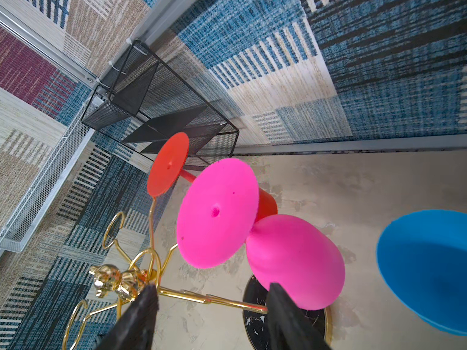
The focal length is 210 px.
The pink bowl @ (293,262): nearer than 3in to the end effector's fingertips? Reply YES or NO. NO
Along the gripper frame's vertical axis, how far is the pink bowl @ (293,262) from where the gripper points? 1.9in down
